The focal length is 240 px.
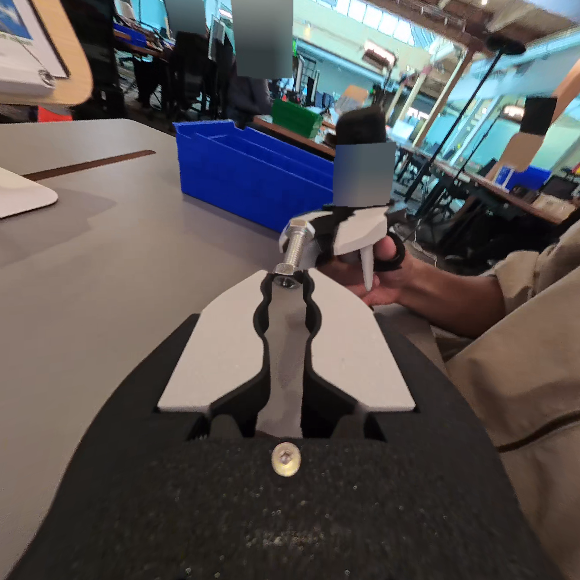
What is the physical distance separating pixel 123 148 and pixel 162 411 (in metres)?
0.608

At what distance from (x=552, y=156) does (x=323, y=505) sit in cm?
578.6

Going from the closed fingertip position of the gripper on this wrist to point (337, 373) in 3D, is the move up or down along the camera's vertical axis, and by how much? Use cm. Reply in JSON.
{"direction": "down", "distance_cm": 3.4}

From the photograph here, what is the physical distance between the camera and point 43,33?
0.235 meters

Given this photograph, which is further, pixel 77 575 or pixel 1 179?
pixel 1 179

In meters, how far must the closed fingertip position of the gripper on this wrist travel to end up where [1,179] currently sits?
0.401

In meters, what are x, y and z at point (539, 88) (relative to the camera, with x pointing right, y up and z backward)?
(3.991, 3.227, -3.894)

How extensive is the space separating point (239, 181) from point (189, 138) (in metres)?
0.090

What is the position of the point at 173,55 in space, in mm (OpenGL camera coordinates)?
(-1278, 2575, -2671)

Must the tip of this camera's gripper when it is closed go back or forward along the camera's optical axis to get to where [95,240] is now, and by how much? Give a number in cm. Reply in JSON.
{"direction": "forward", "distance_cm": 13.2}

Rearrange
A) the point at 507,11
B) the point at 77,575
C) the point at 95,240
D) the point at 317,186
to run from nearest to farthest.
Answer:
the point at 77,575 → the point at 95,240 → the point at 317,186 → the point at 507,11

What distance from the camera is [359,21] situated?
16.373ft

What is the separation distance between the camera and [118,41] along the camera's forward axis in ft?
7.415

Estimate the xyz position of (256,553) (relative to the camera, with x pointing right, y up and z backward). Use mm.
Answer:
(-5, -41, -38)

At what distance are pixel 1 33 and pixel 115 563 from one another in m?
0.381

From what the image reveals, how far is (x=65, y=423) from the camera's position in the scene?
15.2 centimetres

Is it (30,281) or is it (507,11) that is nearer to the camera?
(30,281)

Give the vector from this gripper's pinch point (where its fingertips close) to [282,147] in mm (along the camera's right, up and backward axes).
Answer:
(-15, 300, -384)

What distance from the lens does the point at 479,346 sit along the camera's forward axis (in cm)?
30.3

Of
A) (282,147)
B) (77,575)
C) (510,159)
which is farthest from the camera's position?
(510,159)

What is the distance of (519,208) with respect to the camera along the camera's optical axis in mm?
1722

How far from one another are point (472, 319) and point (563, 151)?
540.2 centimetres

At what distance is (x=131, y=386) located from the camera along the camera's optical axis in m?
0.067

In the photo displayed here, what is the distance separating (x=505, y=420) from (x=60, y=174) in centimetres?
65.1

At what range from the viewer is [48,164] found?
36.0 cm

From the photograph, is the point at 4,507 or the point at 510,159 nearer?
the point at 4,507

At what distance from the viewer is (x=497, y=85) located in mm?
4740
